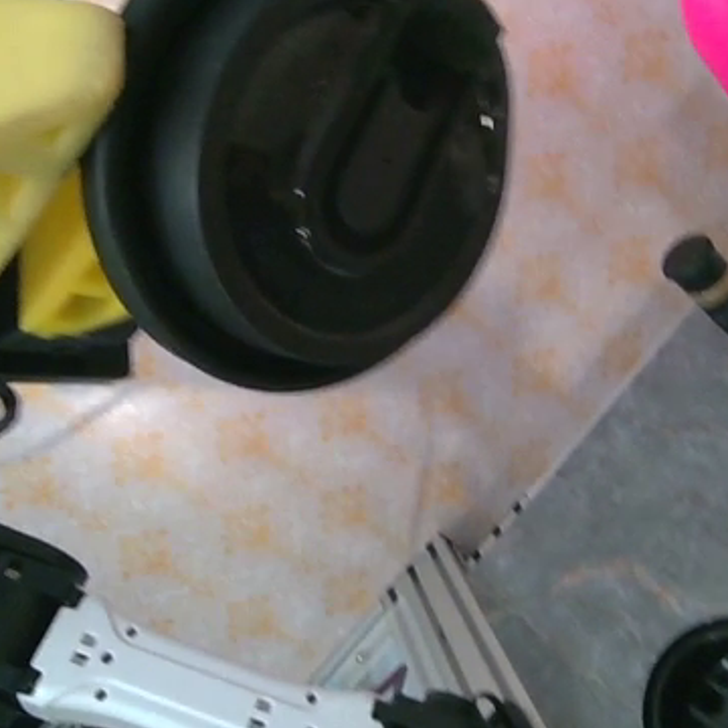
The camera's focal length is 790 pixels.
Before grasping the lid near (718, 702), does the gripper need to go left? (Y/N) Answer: N
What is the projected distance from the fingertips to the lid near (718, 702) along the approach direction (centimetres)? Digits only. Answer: 18.6
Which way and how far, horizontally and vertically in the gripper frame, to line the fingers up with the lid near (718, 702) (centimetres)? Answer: right 16.9, down 28.4
